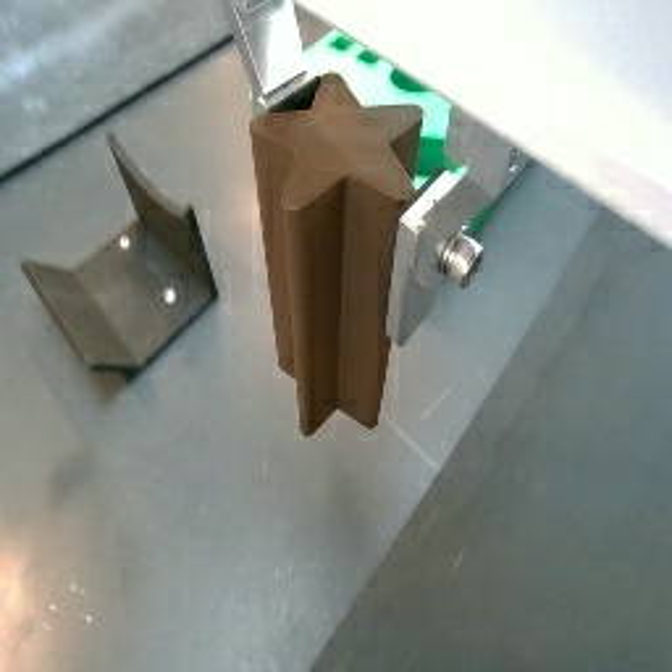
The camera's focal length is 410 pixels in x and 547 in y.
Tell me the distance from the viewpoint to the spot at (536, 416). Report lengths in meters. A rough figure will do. 0.23 meters
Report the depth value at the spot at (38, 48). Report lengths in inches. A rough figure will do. 18 inches
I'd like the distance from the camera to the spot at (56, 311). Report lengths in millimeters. 305 millimeters
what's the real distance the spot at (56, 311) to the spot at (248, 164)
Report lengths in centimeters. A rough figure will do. 22 centimeters
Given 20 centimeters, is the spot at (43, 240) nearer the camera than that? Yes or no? No
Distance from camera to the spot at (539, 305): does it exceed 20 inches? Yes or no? No
